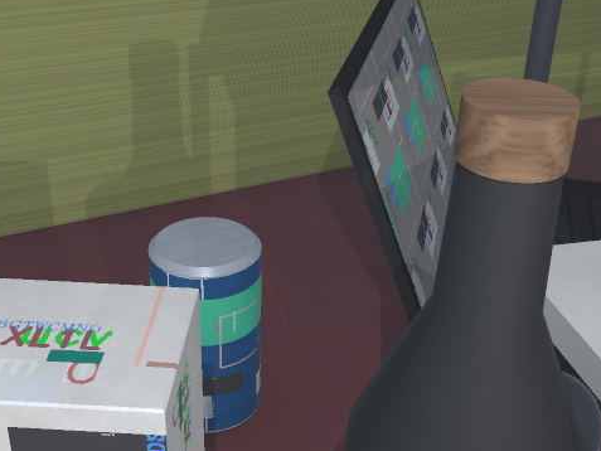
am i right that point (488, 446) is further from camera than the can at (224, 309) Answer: No
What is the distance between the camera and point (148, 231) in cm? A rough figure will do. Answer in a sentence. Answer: Along the camera's viewing axis, point (148, 231) is 76 centimetres out.
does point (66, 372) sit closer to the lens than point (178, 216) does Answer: Yes
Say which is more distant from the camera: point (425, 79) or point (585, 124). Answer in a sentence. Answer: Between point (425, 79) and point (585, 124), the greater distance from the camera belongs to point (585, 124).
